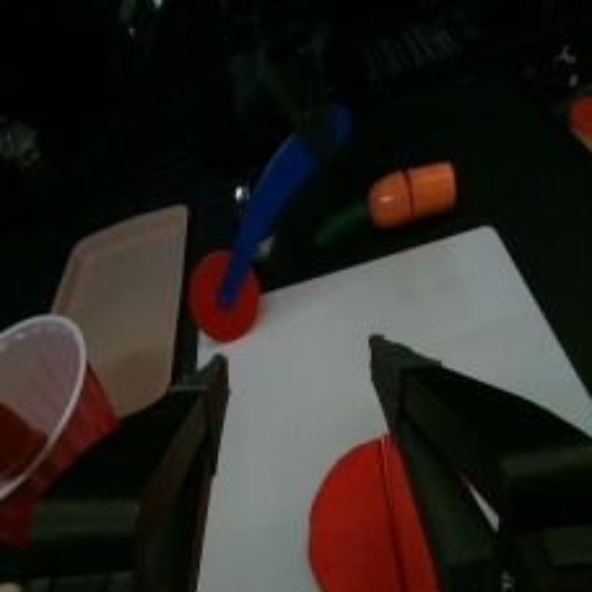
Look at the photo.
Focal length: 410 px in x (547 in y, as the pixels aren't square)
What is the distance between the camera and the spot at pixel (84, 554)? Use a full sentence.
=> From the viewpoint of this photo, the spot at pixel (84, 554) is 6.8 centimeters away.
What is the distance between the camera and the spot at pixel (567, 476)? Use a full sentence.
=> From the viewpoint of this photo, the spot at pixel (567, 476) is 7.3 centimeters away.
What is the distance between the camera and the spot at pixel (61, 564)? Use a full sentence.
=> From the viewpoint of this photo, the spot at pixel (61, 564) is 6.8 centimeters away.
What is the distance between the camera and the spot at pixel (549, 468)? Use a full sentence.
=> From the viewpoint of this photo, the spot at pixel (549, 468) is 7.3 centimeters away.
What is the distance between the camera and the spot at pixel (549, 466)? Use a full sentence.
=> From the viewpoint of this photo, the spot at pixel (549, 466) is 7.3 centimeters away.
